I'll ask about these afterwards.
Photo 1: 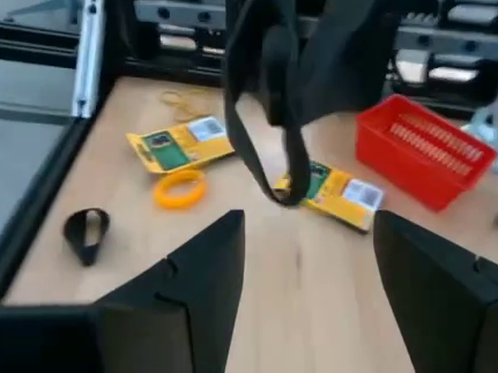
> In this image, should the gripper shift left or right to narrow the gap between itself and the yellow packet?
right
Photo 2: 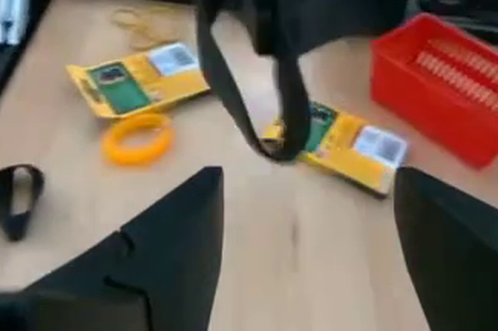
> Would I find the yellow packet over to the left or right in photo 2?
right
